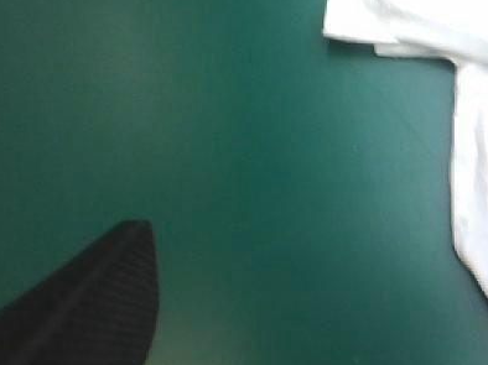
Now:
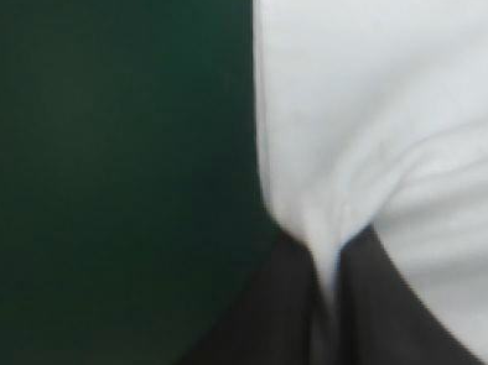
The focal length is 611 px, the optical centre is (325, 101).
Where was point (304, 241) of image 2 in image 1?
on the gripper
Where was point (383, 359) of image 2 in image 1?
on the gripper
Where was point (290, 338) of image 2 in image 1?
on the gripper
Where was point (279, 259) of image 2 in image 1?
on the gripper
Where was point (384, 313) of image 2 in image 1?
on the gripper
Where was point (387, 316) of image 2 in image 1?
on the gripper
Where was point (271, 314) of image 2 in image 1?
on the gripper
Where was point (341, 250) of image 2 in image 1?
on the gripper
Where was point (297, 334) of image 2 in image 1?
on the gripper
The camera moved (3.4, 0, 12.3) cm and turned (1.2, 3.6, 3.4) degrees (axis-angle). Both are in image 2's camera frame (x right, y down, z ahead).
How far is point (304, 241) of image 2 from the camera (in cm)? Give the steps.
Match in image 1: it moves with the camera, so can't triangulate
Depth by eye ≈ 10.4 cm
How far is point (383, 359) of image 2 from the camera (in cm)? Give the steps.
Match in image 1: it moves with the camera, so can't triangulate
Depth by eye ≈ 7.2 cm
